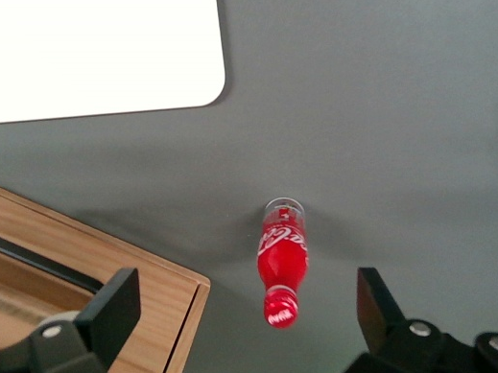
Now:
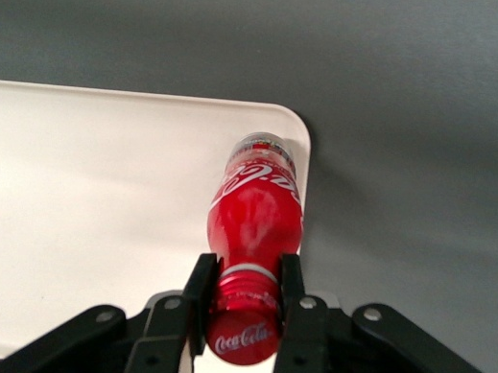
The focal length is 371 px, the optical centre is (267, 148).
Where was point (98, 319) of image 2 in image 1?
on the gripper
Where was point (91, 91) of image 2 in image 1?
out of view
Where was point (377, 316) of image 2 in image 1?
on the gripper
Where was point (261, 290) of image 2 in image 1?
moved
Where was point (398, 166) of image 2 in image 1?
out of view
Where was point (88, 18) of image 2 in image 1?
out of view
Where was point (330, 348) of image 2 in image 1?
on the gripper
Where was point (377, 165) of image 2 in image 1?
out of view
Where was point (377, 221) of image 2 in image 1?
out of view
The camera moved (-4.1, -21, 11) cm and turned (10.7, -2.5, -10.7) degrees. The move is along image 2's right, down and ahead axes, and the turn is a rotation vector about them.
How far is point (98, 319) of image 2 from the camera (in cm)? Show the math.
In image 1: it moves with the camera, so can't triangulate
Depth by eye: about 10.1 cm
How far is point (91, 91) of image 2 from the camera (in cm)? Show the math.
In image 1: out of view, so can't triangulate
Depth by eye: about 33.9 cm
